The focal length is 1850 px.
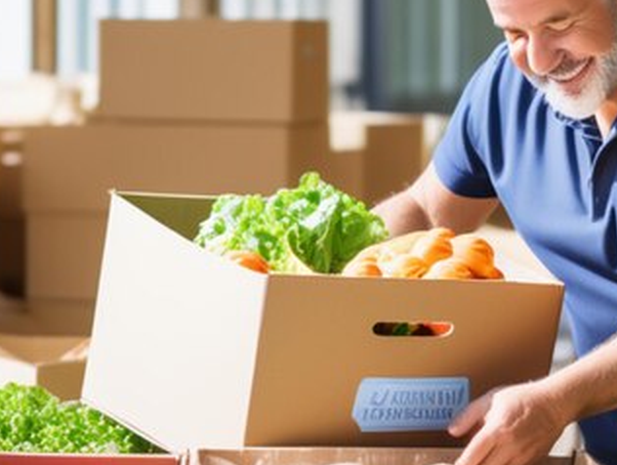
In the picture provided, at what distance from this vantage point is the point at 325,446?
6.38 feet

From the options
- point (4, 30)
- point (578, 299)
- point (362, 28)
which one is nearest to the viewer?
point (578, 299)

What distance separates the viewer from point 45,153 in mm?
4314

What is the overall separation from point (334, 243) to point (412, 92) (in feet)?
34.9

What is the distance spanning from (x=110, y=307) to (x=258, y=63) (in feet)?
6.49

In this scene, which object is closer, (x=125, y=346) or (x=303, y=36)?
(x=125, y=346)

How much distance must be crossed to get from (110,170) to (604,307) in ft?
7.27

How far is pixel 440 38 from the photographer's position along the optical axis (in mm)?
12755

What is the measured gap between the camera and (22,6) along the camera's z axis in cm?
797

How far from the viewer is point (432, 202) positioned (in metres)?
2.50

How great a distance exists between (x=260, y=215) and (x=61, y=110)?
3595 millimetres

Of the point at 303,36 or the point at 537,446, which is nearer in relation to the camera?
the point at 537,446

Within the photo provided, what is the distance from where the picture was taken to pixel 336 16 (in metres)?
12.5

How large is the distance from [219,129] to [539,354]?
87.9 inches

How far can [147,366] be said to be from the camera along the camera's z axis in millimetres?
2101

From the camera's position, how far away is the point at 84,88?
5.96 metres

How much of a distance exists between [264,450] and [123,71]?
2.41 m

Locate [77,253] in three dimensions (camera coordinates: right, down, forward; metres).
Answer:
(-0.54, 0.05, 4.32)

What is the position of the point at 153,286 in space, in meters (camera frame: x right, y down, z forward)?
(-0.18, 0.06, 2.09)

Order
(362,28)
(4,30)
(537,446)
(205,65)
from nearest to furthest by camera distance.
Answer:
(537,446)
(205,65)
(4,30)
(362,28)

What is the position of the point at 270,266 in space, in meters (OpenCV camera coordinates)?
(-0.04, 0.04, 2.01)

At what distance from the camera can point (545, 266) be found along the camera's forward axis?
7.52 ft

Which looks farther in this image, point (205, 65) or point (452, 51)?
point (452, 51)
